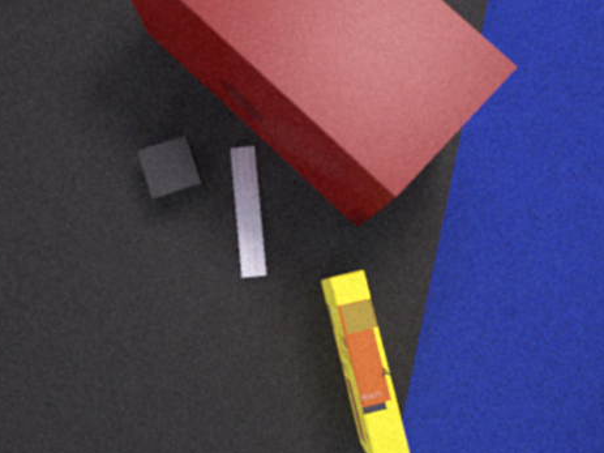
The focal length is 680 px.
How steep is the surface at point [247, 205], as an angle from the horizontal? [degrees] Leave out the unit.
0
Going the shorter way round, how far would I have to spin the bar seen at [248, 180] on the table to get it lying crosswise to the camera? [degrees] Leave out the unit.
84
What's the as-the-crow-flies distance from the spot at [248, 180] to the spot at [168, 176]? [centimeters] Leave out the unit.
4.4
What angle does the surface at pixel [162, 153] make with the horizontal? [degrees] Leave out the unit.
0
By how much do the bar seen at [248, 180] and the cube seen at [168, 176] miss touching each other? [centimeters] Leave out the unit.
1.5
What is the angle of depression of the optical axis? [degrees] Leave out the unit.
84
